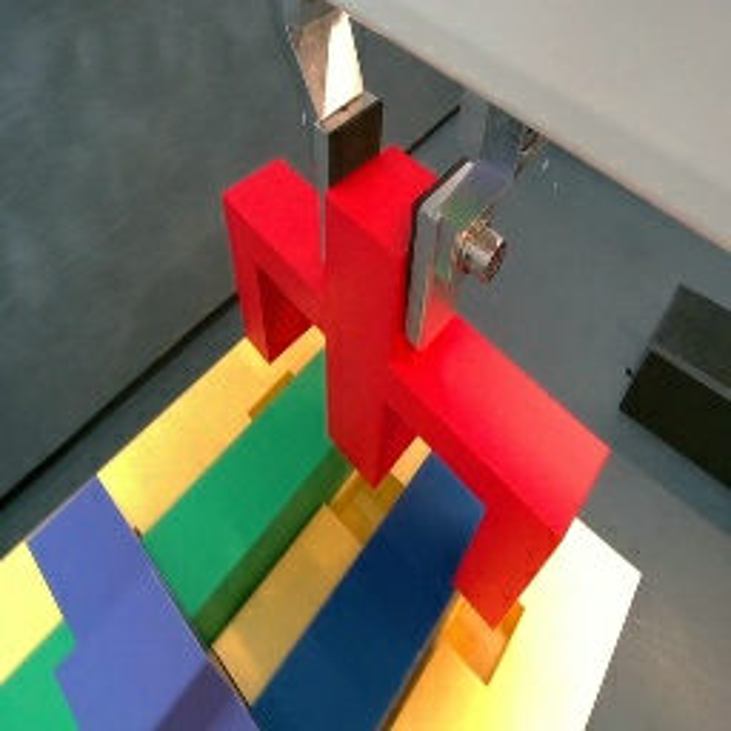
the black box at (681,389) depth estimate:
282 millimeters
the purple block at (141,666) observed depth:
120 millimeters
